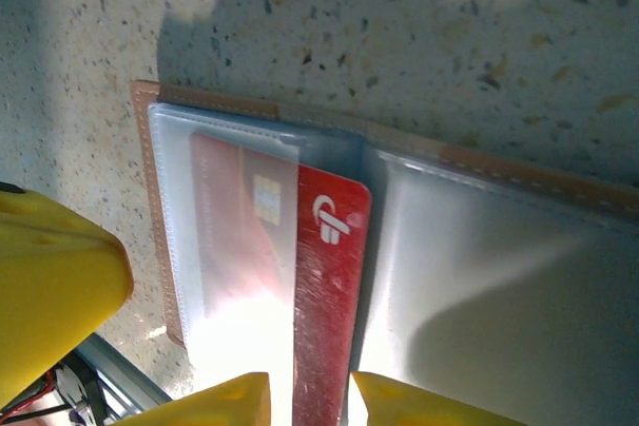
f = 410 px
Input: Report the distance the white curled emblem near (330, 220) lies ahead of the fingertips along the gripper's heading. I need it in centimetres.
Output: 1 cm
Input: Does the ray from the fingers go within 2 cm of the white curled emblem near (330, 220)?
Output: nope
